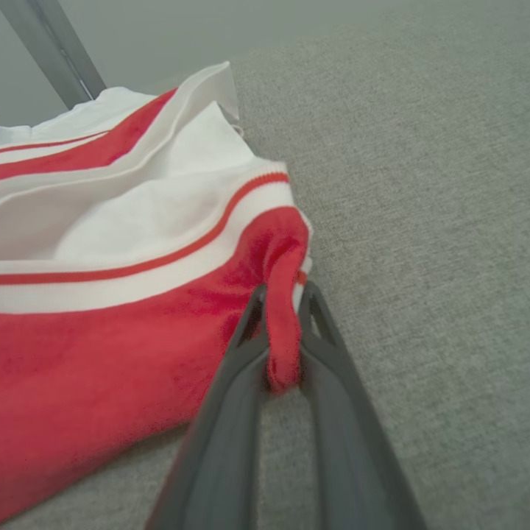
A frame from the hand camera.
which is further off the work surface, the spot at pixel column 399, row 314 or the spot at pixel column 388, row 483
the spot at pixel column 388, row 483
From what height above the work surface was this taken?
4.1 in
